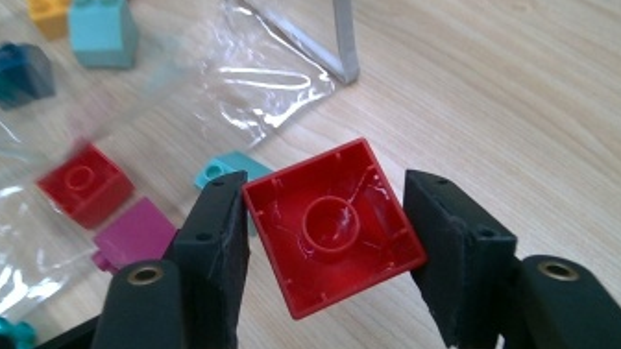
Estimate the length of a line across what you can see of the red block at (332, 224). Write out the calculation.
True size ≈ 3.2 cm
Opposite edges: (269, 253), (396, 197)
Apparent size = √((396 − 269)² + (253 − 197)²) = 139 px
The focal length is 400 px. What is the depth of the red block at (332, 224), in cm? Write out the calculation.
Distance from the camera = focal length × true size ÷ apparent size = 400 × 3.2 ÷ 139 = 9.2 cm
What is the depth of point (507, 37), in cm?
26.3
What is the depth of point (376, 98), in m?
0.241
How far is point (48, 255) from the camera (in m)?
0.198
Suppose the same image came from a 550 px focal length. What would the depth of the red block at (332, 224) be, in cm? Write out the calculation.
Distance from the camera = focal length × true size ÷ apparent size = 550 × 3.2 ÷ 139 = 12.7 cm
